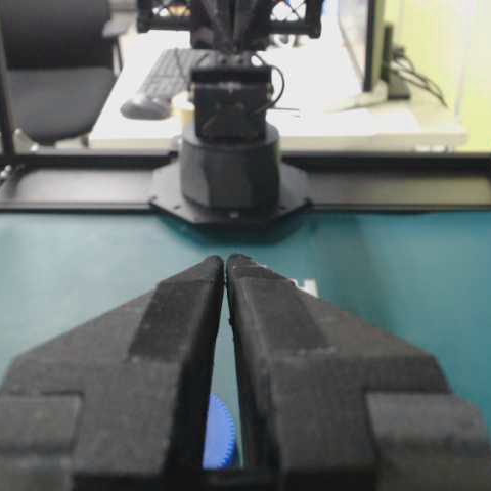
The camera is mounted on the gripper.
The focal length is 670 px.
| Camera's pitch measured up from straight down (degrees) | 60 |
